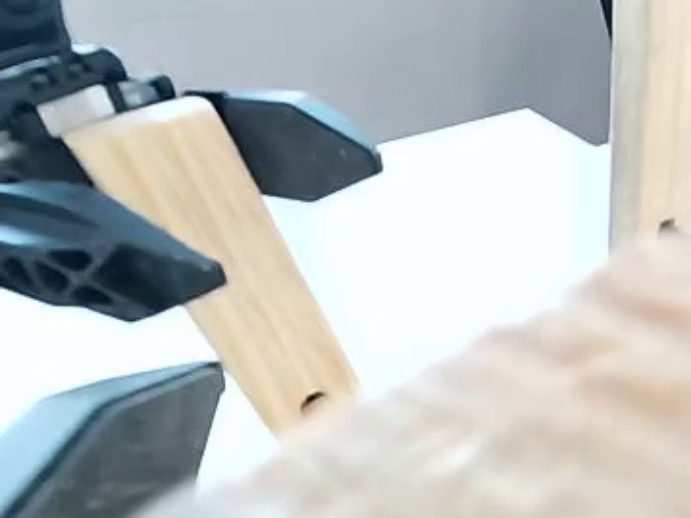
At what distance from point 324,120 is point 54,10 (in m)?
0.12

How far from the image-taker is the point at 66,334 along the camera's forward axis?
1.775 ft

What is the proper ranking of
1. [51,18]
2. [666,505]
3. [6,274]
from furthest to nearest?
[51,18]
[6,274]
[666,505]

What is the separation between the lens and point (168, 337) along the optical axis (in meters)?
0.50

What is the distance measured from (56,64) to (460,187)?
504mm

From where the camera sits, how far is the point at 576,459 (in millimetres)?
67

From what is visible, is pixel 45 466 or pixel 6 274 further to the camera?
pixel 6 274

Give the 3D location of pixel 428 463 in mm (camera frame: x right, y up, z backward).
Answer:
(11, -27, -73)

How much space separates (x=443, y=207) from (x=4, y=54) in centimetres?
46.0

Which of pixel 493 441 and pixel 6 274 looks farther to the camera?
pixel 6 274

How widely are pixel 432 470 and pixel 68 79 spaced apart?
0.618 ft

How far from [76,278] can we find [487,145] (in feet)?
2.21

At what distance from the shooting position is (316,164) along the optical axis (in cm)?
19.3

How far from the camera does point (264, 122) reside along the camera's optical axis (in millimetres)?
201

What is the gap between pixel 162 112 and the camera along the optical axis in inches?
7.55

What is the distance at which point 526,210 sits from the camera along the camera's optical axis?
59.6cm

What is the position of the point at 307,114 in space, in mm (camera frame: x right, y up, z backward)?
(-11, 42, -189)

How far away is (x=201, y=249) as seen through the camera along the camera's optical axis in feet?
0.64

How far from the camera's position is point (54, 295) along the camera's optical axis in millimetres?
159

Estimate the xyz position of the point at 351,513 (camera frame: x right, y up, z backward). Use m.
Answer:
(0.001, -0.032, -0.070)

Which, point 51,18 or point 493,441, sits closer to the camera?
point 493,441

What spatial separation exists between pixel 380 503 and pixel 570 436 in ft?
0.09

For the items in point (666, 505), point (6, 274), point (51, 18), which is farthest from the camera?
point (51, 18)
